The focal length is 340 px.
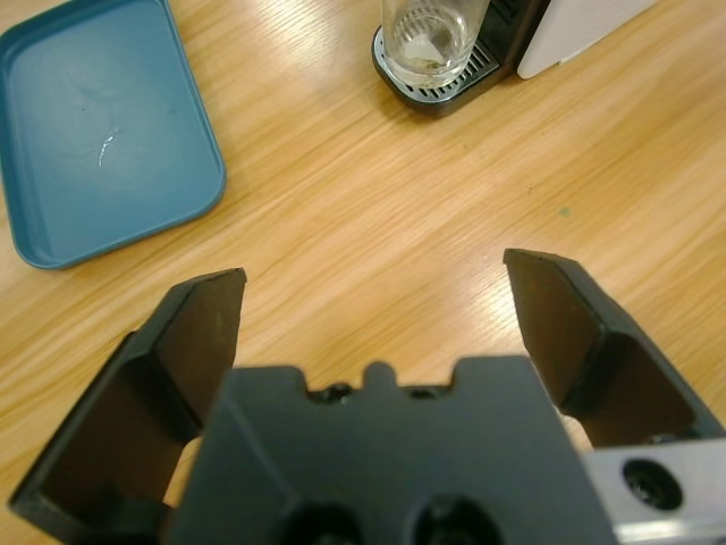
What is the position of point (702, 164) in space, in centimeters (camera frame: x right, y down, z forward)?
(27.0, -10.6, 26.6)

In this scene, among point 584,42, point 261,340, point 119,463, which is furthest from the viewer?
point 584,42

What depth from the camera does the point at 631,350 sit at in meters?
0.070

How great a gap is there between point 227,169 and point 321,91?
101 mm

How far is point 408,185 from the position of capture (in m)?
0.266

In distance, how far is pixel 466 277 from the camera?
0.836 ft

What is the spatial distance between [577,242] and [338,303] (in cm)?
18.9

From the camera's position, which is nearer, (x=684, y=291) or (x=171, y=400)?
(x=171, y=400)

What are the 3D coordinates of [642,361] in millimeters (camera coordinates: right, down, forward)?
(55, 14, 68)

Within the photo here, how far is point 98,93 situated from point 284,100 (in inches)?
6.20

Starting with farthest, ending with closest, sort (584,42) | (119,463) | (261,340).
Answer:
(584,42) → (261,340) → (119,463)

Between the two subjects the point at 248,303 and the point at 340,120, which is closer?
the point at 248,303

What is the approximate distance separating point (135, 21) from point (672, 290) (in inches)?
19.49

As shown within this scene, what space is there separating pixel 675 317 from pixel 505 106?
209mm

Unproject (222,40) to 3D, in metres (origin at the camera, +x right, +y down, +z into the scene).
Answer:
(-0.126, -0.217, 0.285)

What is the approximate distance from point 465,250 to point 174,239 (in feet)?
0.738

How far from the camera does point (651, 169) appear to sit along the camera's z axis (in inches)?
10.47

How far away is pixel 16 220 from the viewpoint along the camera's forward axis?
9.98 inches

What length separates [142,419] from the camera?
0.072 meters

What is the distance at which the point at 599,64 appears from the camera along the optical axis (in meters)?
0.280

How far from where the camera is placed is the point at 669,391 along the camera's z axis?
0.062 meters

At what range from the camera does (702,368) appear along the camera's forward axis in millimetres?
243

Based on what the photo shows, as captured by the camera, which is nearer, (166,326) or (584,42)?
(166,326)
